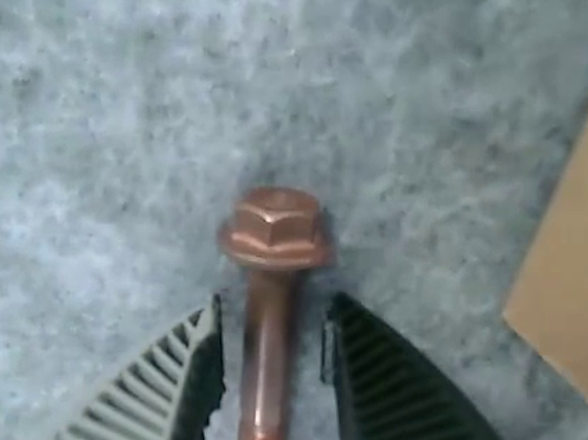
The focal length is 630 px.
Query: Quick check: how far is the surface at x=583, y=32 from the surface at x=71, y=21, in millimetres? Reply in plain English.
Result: That's roughly 89 millimetres.
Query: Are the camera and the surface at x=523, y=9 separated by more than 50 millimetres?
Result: yes
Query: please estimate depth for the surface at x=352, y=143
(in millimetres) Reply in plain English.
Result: Its depth is about 114 millimetres.
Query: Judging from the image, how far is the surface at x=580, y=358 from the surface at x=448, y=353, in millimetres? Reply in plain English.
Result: roughly 29 millimetres
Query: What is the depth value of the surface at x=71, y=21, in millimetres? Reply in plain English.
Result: Depth: 105 millimetres.
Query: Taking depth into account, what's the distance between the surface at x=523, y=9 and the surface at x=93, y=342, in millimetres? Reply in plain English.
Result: Straight line: 99 millimetres.
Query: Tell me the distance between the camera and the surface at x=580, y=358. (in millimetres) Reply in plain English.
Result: Estimated at 100 millimetres.
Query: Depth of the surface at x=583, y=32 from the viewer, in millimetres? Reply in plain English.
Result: About 115 millimetres from the camera.
